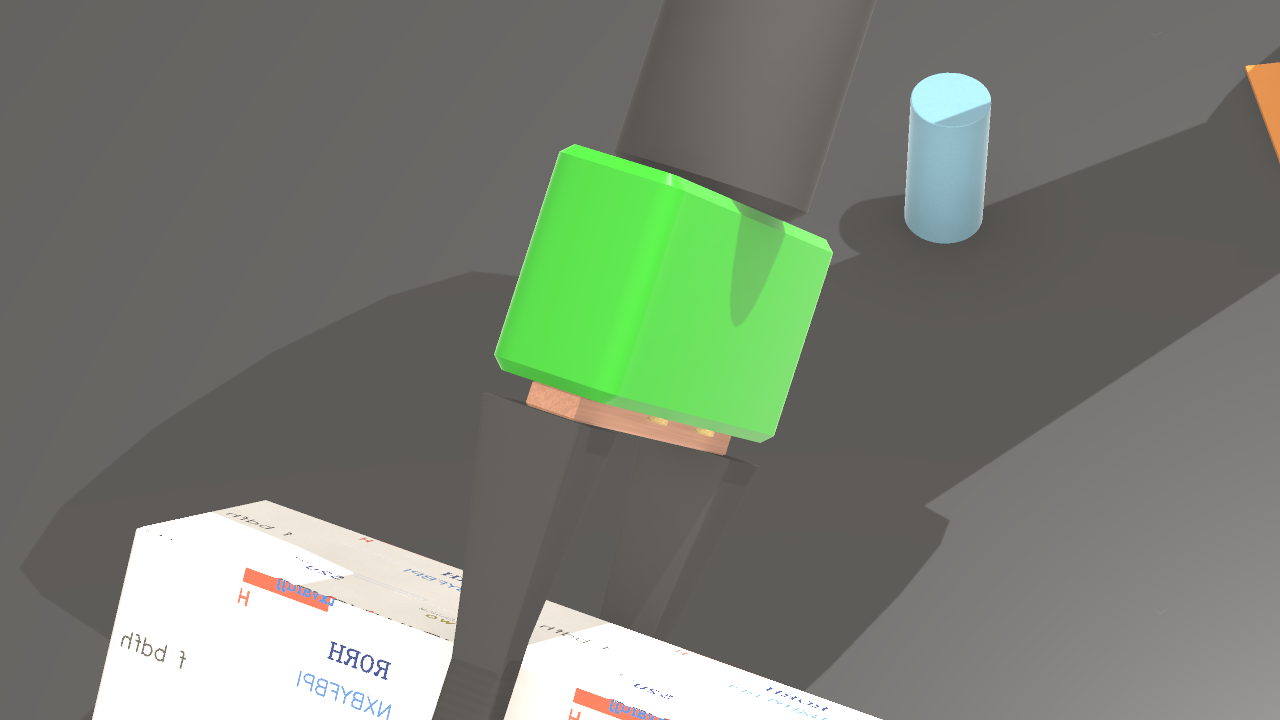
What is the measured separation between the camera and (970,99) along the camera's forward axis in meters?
1.251

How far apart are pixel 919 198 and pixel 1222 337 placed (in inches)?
4.25

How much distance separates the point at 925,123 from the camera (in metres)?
1.246

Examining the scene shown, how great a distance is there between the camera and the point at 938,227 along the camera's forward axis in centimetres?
127.6

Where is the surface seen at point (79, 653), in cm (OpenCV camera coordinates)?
(-16.8, 8.8, 116.6)

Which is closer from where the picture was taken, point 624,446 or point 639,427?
point 639,427

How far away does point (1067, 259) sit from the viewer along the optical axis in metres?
1.275

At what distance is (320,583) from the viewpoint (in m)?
0.936

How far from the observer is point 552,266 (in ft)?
2.915

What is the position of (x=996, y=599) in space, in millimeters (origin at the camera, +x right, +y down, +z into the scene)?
(108, 72, 1177)

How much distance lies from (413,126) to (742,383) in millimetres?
387

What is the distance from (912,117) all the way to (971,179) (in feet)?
0.097

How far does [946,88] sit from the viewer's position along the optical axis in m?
1.255

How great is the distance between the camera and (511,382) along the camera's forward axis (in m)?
1.240

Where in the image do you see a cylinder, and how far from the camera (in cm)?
[947, 157], 125.2 cm

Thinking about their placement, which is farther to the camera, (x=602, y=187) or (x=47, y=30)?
(x=47, y=30)

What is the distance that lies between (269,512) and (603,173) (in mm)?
159

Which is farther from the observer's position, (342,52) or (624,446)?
(342,52)
